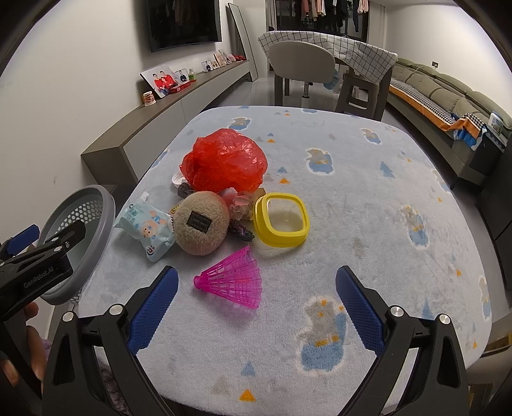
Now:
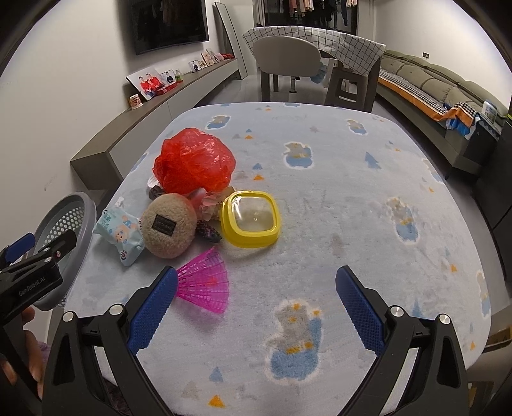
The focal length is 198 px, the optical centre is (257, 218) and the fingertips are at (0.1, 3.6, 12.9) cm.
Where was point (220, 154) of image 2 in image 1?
[257, 156]
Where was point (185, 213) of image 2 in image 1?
[220, 212]
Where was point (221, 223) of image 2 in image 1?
[254, 222]
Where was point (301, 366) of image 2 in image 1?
[328, 358]
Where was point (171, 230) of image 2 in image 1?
[206, 227]
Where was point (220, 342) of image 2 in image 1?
[252, 337]
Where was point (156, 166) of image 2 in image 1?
[185, 164]
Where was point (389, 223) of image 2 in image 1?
[403, 229]
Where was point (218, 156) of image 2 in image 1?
[256, 158]
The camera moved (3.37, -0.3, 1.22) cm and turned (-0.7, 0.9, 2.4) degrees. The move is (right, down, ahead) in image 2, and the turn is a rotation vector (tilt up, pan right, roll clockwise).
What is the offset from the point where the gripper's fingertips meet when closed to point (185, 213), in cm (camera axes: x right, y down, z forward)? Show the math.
In image 1: (220, 212)
Lens distortion: too large to triangulate
Depth ≈ 20.7 cm
Right of the camera ≈ -7.9 cm
Down from the camera ≈ -0.5 cm
From the fingertips = (right, down, depth) − fingertips = (-7.9, -0.5, 20.7) − (0.1, 3.6, 12.9) = (-8.0, -4.1, 7.8) cm
Would closing now pinch that exact spot? no
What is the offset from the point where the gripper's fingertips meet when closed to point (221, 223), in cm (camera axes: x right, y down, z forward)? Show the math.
In image 1: (254, 222)
Lens distortion: small
Corrected for the turn = (254, 222) rotated by (0.7, -0.9, -2.4) degrees = (251, 220)
Parallax in x = 251 − 221 = 30 px
Pixels from centre = 251 − 257 = -6 px
Depth = (focal length × move right − pixels from centre × move ahead) / parallax = (198 × 3.37 − (-6) × 1.22) / 30 = (667.26 − (-7.32)) / 30 = 674.58 / 30 = 22.5 cm
Right of the camera = (x − centre x) × depth / focal length = (221 − 257) × 22.5 / 198 = -4.1 cm
Down from the camera = (y − centre y) × depth / focal length = (223 − 218) × 22.5 / 198 = 0.6 cm
From the fingertips = (right, down, depth) − fingertips = (-4.1, 0.6, 22.5) − (0.1, 3.6, 12.9) = (-4.2, -3.0, 9.6) cm
Would closing now pinch that exact spot? no
